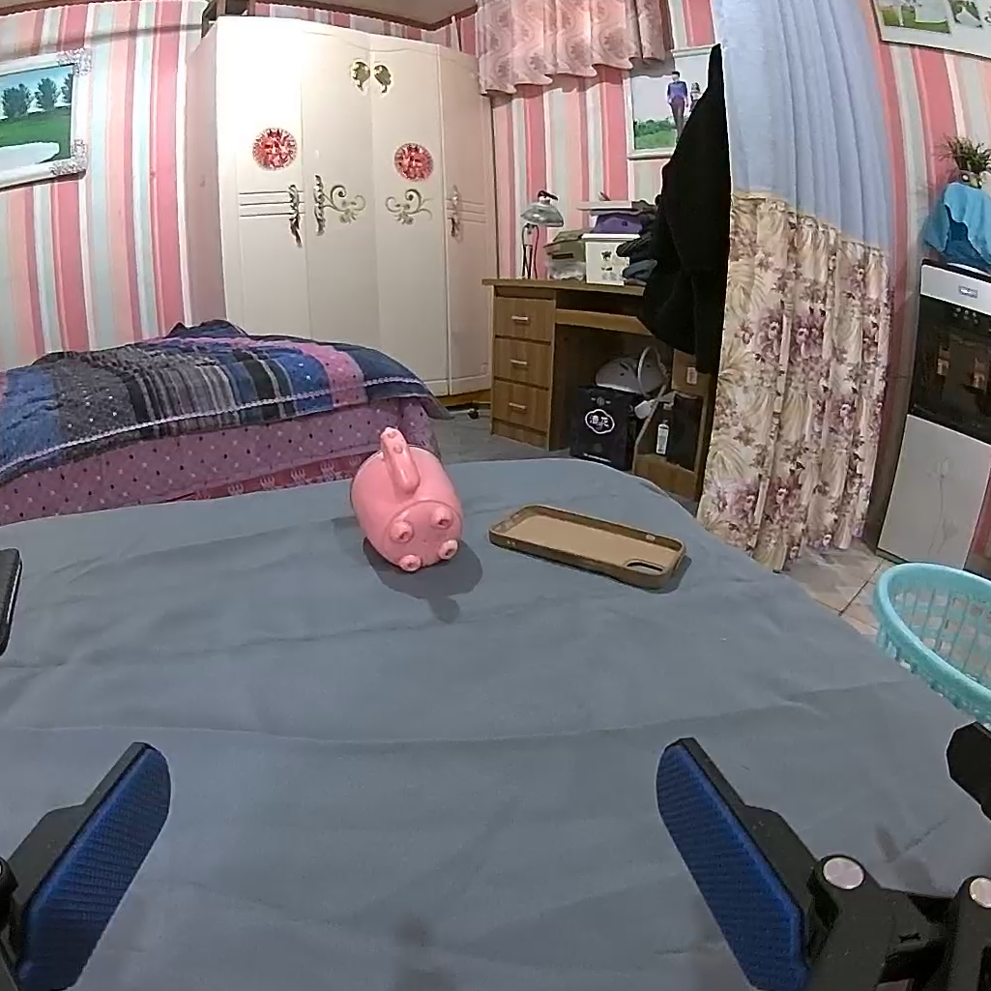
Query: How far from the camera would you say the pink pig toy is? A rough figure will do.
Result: 41 cm
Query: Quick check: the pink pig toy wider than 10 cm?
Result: No
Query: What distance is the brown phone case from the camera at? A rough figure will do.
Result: 44 cm
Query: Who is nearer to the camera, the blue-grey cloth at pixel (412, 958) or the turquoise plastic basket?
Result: The blue-grey cloth
